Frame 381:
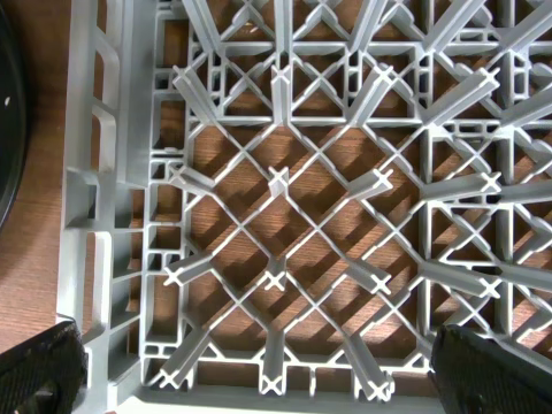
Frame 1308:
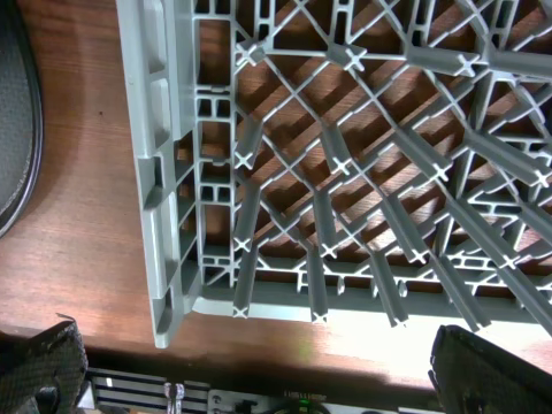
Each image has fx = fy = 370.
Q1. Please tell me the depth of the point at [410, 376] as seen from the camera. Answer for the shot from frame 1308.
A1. Along the camera's viewing axis, the point at [410, 376] is 39.7 cm out.

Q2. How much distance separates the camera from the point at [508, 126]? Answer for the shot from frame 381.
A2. Along the camera's viewing axis, the point at [508, 126] is 26.5 cm out.

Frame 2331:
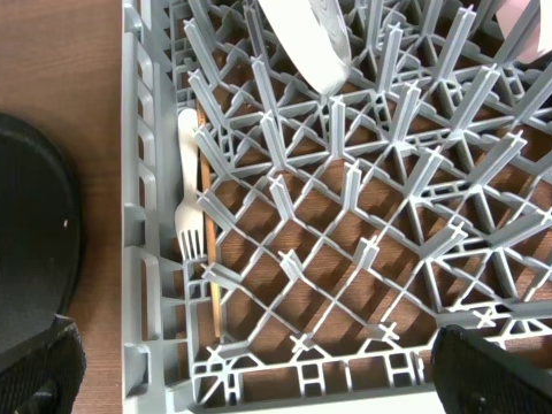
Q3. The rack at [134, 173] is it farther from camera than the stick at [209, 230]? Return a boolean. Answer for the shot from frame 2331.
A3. false

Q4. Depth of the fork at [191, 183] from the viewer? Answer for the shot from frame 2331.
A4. The fork at [191, 183] appears at a camera distance of 34.3 cm.

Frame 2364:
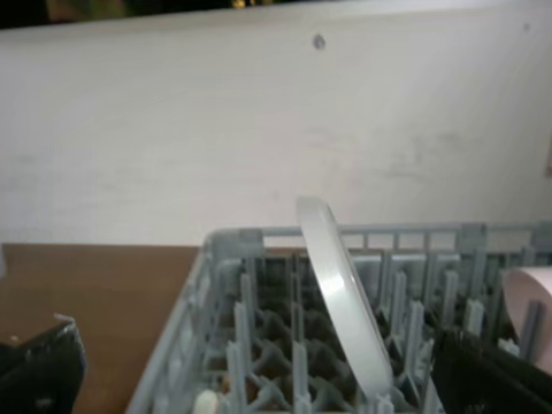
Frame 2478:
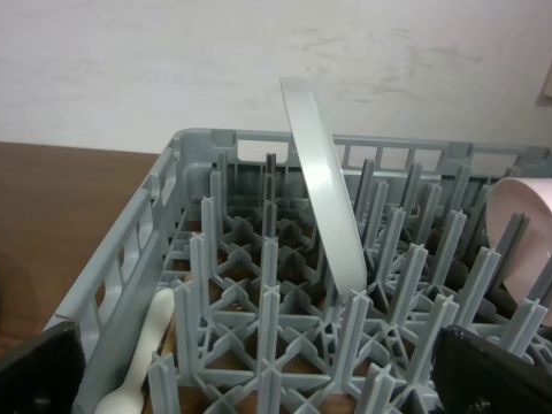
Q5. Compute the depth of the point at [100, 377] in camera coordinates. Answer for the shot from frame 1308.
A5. In camera coordinates, the point at [100, 377] has a depth of 39.7 cm.

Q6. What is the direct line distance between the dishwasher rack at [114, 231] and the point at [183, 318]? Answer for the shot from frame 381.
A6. The distance of the dishwasher rack at [114, 231] from the point at [183, 318] is about 8.5 cm.

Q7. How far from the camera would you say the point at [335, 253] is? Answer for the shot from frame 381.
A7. The camera is separated from the point at [335, 253] by 28.3 cm.

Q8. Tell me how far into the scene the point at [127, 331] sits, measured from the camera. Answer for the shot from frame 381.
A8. The point at [127, 331] lies at roughly 26.8 cm from the camera.

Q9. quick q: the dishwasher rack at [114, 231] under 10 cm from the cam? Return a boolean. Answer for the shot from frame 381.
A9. false

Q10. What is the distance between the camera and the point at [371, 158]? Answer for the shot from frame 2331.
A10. Relative to the camera, the point at [371, 158] sits at a depth of 34.9 cm.

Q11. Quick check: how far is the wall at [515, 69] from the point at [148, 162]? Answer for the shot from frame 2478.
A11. The vector from the wall at [515, 69] to the point at [148, 162] has a length of 56.9 cm.

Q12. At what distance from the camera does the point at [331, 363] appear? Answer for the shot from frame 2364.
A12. The scene depth at the point at [331, 363] is 38.7 cm.

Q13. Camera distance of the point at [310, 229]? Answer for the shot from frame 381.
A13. Judging by eye, the point at [310, 229] is 28.0 cm from the camera.

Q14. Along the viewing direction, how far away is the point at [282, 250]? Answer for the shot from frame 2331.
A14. The range from the camera to the point at [282, 250] is 34.2 cm.

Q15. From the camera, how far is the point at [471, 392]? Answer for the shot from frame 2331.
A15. The point at [471, 392] has a depth from the camera of 8.3 cm.

